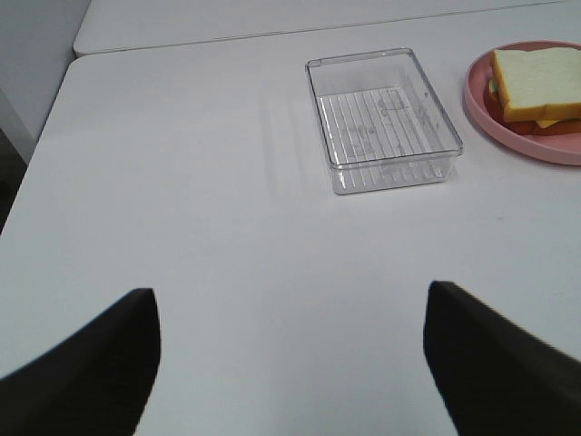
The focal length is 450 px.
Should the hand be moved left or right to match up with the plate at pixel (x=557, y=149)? right
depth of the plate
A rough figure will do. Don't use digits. forty-six centimetres
